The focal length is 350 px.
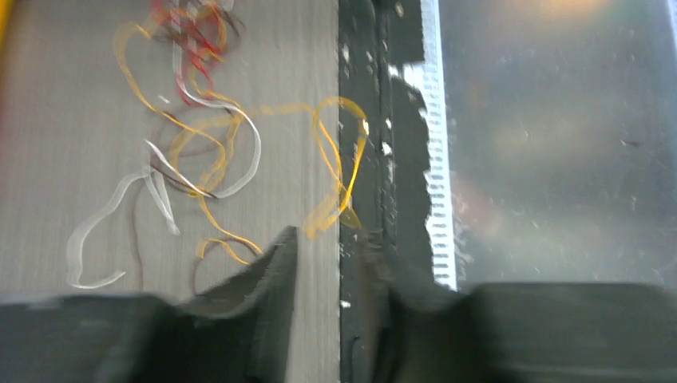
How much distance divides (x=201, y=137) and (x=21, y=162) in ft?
0.576

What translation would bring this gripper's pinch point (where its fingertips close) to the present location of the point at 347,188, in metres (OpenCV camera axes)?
(0.013, -0.022, 0.234)

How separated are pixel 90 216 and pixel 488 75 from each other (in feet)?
1.561

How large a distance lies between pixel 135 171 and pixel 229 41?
17.8cm

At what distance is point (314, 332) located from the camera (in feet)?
1.162

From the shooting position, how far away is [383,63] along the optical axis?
41.4 cm

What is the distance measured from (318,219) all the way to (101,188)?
0.735ft

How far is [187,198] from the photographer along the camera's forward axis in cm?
36.0

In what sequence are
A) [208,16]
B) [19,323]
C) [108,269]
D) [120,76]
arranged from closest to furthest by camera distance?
[19,323] → [108,269] → [120,76] → [208,16]

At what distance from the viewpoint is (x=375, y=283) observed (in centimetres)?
8.6

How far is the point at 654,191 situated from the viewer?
0.432 meters

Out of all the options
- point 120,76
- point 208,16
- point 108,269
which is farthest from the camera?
point 208,16

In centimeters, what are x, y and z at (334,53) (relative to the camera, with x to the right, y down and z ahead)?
(-0.5, -16.5, 40.9)

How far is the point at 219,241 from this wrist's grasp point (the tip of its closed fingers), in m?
0.242

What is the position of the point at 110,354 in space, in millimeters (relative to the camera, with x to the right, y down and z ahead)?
(-20, 14, 30)

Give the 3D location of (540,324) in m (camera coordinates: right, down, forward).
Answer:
(0.019, 0.013, 0.033)

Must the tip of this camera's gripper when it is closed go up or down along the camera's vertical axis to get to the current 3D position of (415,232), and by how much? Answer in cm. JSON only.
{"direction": "down", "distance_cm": 2.6}

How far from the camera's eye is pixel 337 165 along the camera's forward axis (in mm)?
387

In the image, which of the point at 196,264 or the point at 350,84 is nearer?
the point at 196,264

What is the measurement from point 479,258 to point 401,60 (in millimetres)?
250

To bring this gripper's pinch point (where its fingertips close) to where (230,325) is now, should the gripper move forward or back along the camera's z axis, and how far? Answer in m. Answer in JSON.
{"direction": "back", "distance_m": 0.106}

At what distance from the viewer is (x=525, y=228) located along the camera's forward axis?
0.400m

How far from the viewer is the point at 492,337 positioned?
0.104ft

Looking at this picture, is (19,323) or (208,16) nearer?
(19,323)

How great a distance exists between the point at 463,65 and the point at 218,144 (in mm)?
308

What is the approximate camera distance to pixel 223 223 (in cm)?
36.1
